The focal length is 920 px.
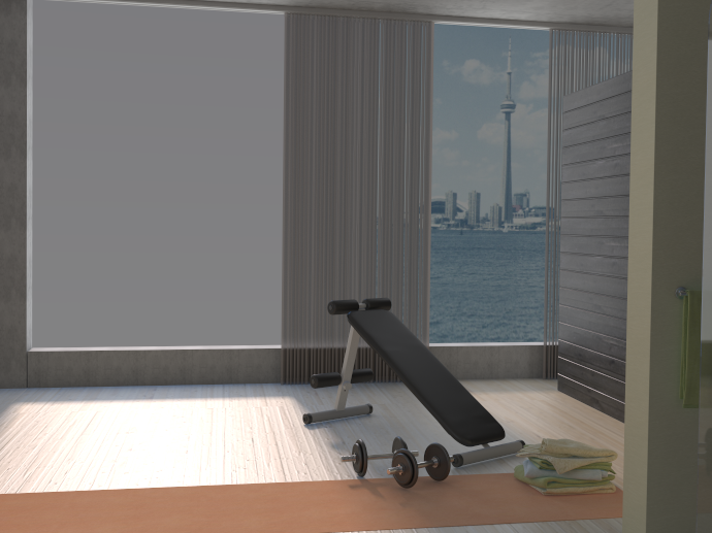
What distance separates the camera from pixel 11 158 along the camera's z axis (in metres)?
6.54

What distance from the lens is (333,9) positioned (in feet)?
21.9

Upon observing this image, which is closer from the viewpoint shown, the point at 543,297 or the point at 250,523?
the point at 250,523

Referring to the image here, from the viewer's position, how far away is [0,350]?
6.58 m

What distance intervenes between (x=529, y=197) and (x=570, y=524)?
33.0 metres

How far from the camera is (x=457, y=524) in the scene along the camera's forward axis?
363 centimetres

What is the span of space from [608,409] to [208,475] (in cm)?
268

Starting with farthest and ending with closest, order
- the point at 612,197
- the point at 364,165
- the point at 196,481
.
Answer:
the point at 364,165 > the point at 612,197 > the point at 196,481

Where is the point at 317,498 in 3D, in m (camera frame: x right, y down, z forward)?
(-0.16, 1.00, 3.97)

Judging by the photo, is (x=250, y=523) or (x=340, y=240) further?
(x=340, y=240)

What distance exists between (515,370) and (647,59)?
13.6 feet

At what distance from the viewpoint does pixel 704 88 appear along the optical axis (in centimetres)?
327

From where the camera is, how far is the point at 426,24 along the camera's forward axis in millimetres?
6831

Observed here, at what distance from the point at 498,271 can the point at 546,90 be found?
7.39 metres

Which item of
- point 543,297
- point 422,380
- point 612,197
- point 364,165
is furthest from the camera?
point 543,297

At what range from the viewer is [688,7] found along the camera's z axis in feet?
10.6

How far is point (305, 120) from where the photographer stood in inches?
265

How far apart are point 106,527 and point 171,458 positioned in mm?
1062

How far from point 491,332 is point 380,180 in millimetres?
30403

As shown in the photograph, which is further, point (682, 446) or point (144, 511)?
point (144, 511)

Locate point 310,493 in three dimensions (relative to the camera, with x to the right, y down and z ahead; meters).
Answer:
(-0.20, 1.00, 4.05)

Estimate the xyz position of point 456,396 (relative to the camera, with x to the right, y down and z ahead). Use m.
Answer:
(0.54, 0.70, 4.88)

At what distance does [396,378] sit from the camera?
274 inches
